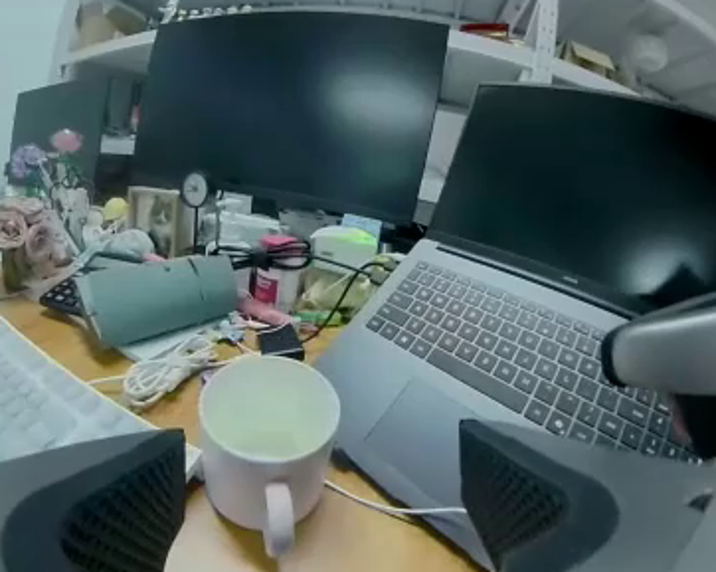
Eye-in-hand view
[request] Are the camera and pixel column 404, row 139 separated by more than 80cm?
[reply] Nope
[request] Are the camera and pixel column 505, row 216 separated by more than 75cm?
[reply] Nope
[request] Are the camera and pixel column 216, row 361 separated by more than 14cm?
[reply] Yep
